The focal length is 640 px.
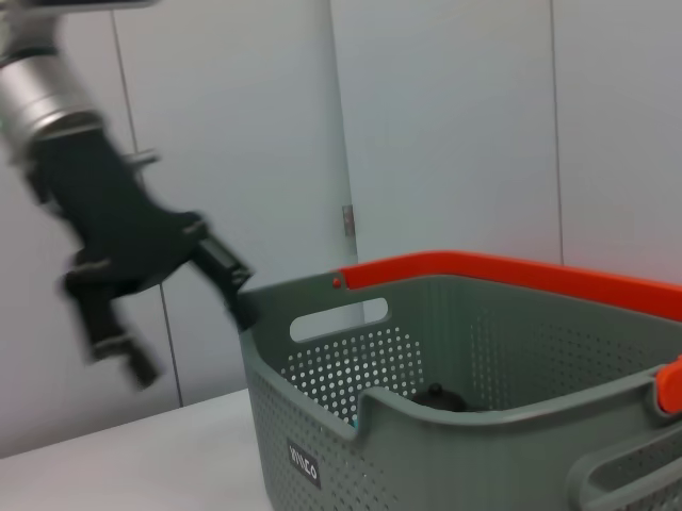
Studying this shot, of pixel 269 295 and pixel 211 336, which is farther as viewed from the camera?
pixel 211 336

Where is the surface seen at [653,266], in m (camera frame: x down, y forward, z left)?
(0.005, 0.475, -0.223)

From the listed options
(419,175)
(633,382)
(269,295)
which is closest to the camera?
(633,382)

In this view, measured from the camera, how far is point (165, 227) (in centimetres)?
46.1

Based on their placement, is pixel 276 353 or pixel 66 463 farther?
pixel 66 463

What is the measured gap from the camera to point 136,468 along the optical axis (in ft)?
2.244

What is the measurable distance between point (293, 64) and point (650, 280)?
507 millimetres

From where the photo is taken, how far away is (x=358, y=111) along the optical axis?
0.785 metres

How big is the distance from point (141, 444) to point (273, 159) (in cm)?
37.5

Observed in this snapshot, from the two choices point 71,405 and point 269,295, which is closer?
point 269,295

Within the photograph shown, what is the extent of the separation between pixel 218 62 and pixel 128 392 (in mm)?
424

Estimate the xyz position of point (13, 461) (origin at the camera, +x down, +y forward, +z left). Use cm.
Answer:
(23.0, 74.1, 38.0)

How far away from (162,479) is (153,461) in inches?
1.72

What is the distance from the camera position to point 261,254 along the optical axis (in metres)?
0.842

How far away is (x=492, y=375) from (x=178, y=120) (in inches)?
18.25

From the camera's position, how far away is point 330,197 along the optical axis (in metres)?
0.856

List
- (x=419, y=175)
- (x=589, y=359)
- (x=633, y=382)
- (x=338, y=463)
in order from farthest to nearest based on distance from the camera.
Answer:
(x=419, y=175) → (x=589, y=359) → (x=338, y=463) → (x=633, y=382)

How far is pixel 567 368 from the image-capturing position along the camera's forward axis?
1.759 ft

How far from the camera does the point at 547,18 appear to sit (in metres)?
0.521

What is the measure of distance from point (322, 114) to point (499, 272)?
0.353m

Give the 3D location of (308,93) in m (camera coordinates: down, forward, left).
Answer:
(-0.211, 0.818, 0.049)

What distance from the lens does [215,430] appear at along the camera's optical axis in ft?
2.464

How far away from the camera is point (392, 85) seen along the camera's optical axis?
71.6cm
